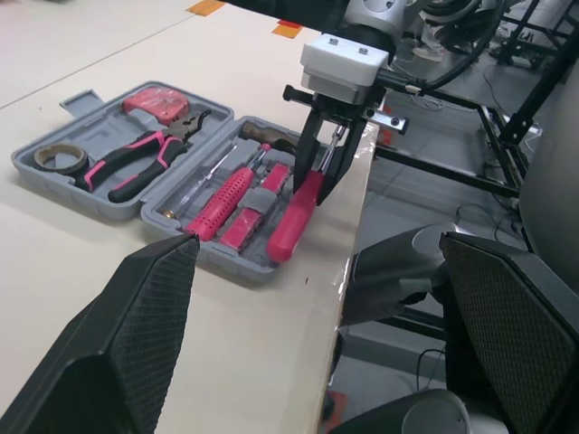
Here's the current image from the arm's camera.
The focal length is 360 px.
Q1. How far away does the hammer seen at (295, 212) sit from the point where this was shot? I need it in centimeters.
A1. 28.0 centimeters

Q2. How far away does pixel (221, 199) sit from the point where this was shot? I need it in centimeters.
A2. 29.5 centimeters

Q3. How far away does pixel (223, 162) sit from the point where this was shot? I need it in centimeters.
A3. 34.6 centimeters

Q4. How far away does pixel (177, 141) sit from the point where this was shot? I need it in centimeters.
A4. 34.3 centimeters

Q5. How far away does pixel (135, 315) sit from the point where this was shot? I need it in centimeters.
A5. 6.3 centimeters

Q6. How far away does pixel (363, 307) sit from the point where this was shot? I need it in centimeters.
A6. 50.3 centimeters

